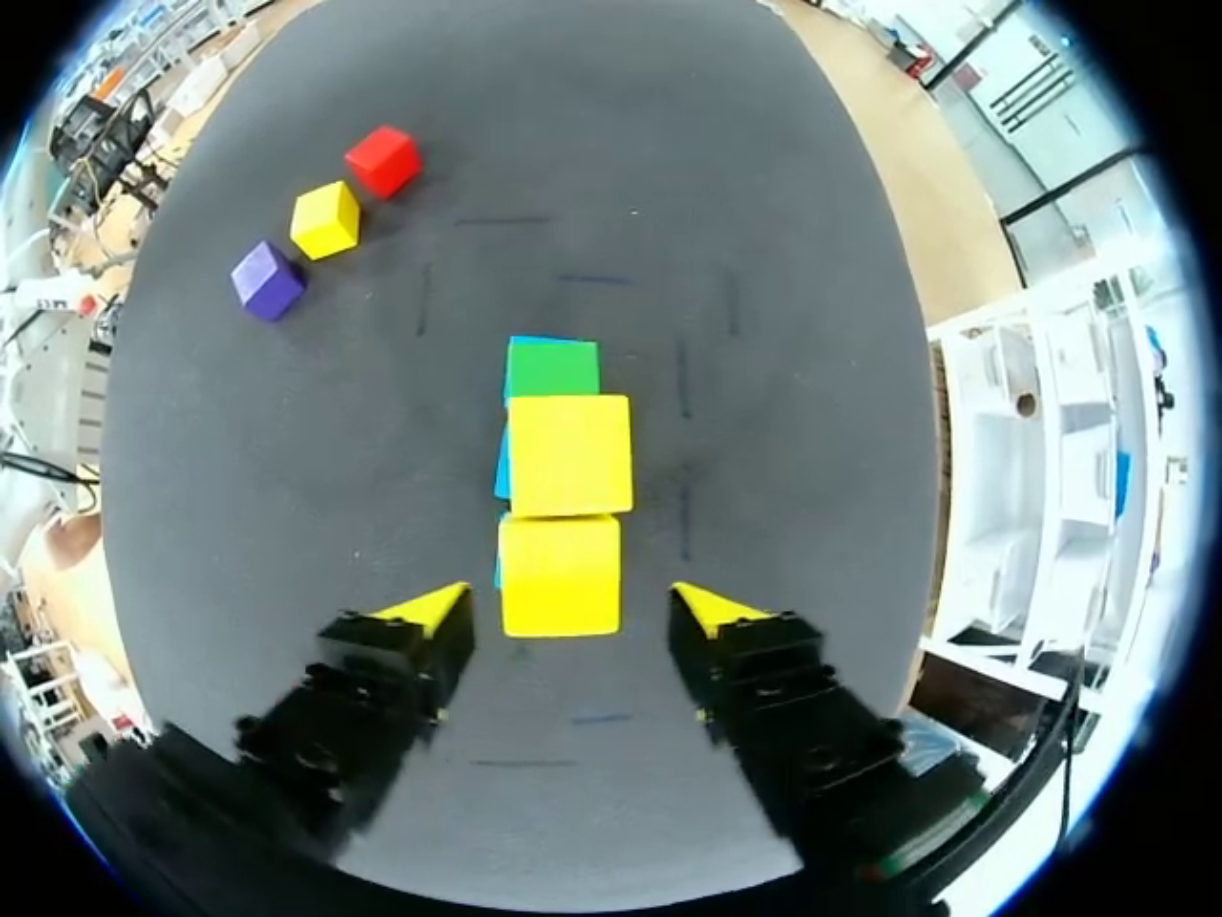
Query: For a two-finger grasp, how wide is the yellow cube near (569, 440) in cm? Answer in a sentence.
Result: That'd be about 2.9 centimetres.
Query: Of the purple cube near (270, 285) and the green cube near (545, 367), which lies nearer to the camera? Tell me briefly.
Result: Looks like the green cube.
Query: how far away is the yellow cube near (569, 440) from the camera in this shot
Use cm. Tell me briefly.
Result: Close to 9.9 centimetres.
Query: How much distance separates the camera from the red cube near (384, 161) in cm? Tell me briefly.
Result: About 15.9 centimetres from the camera.
